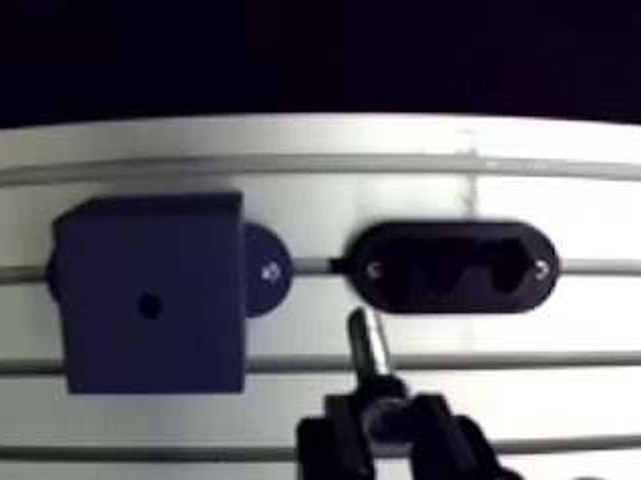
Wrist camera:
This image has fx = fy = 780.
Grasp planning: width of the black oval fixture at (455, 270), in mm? 44
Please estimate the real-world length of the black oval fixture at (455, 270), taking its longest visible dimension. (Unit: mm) 112
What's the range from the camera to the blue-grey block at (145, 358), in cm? 31.3
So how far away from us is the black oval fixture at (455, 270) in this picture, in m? 0.351
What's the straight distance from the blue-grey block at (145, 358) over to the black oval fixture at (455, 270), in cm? 14.9
